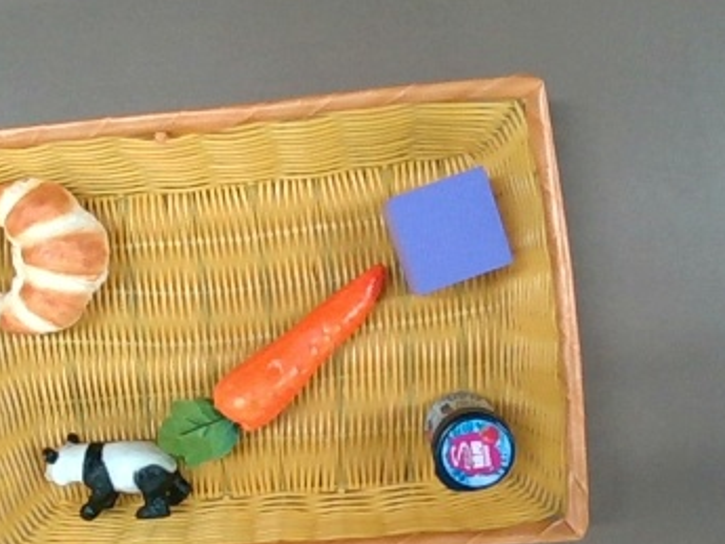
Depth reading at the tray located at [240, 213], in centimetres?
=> 54.6 centimetres
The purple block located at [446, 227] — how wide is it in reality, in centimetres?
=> 6.3 centimetres
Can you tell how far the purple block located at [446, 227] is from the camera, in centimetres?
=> 48.4 centimetres
